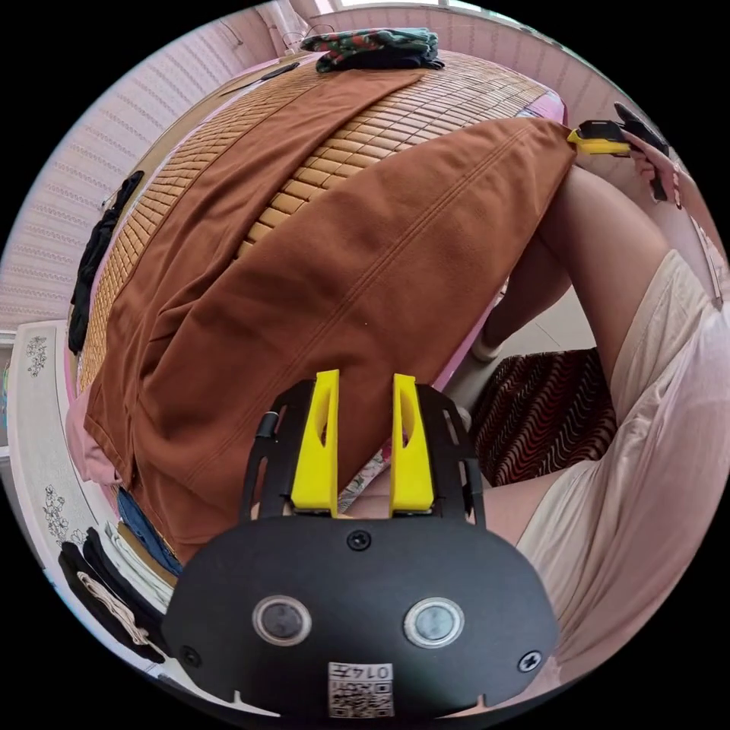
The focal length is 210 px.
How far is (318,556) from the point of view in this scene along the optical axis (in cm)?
4.1

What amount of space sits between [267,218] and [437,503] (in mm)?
255

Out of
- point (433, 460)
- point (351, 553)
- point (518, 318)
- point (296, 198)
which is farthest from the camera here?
point (518, 318)

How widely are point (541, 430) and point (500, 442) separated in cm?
12.0

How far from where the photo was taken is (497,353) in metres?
0.601

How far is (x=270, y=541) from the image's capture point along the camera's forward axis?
1.69 inches

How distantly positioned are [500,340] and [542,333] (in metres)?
0.211

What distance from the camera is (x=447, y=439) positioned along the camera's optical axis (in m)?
0.081

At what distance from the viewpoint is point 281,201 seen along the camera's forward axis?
0.165 meters

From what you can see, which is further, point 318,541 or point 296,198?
point 296,198

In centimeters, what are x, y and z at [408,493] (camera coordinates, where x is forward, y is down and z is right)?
(6.3, 4.0, 1.4)

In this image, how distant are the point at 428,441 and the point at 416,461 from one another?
1.1 cm

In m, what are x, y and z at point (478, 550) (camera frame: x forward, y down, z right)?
(0.041, 0.048, 0.030)

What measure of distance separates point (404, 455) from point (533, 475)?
336 mm

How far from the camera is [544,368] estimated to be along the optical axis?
344mm

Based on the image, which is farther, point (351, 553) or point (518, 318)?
point (518, 318)

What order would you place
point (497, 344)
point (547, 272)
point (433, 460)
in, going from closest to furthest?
point (433, 460)
point (547, 272)
point (497, 344)

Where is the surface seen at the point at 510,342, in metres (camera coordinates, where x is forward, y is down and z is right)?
(0.601, -0.097, 0.468)

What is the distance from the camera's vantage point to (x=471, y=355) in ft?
2.116

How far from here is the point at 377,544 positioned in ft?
0.145

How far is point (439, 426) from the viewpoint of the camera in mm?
87

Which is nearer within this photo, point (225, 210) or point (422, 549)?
point (422, 549)
